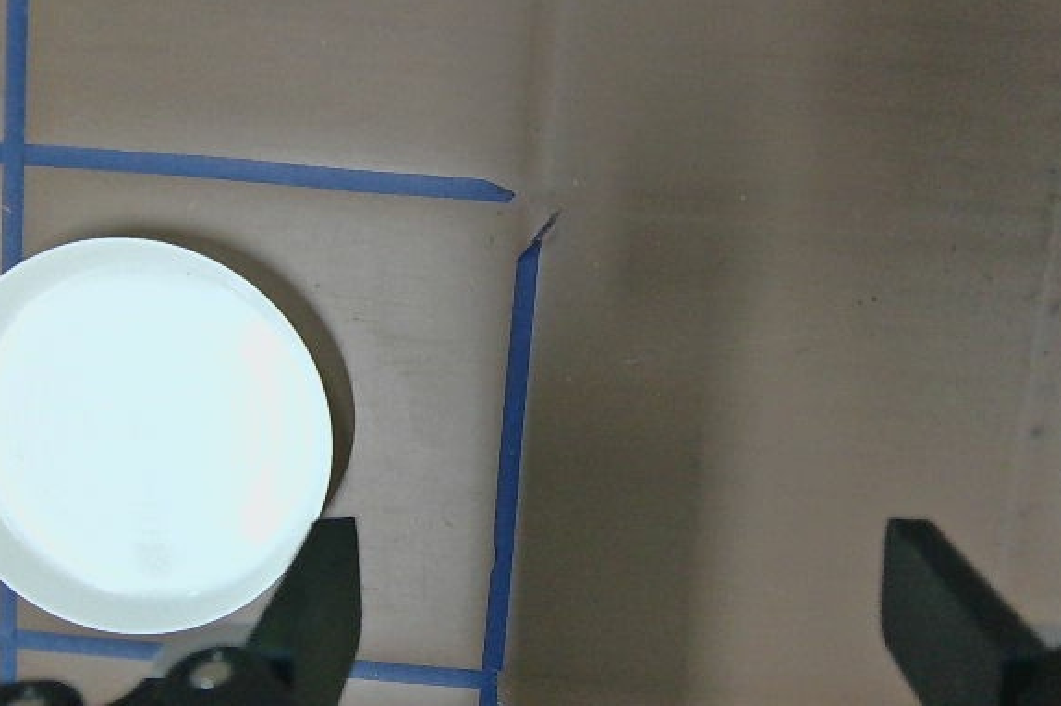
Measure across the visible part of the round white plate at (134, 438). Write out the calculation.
Real size ≈ 18.4 cm
Edges: (134, 239), (134, 632)
Size in pixels = 632 - 239 = 393 px
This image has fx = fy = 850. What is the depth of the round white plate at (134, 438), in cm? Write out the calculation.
Depth = focal length × real size / size in pixels = 850 × 18.4 / 393 = 39.8 cm
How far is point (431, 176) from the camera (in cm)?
38.5
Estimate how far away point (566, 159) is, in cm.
38.3
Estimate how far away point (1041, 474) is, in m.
0.39
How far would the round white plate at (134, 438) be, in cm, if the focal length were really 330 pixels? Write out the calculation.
Depth = focal length × real size / size in pixels = 330 × 18.4 / 393 = 15.5 cm
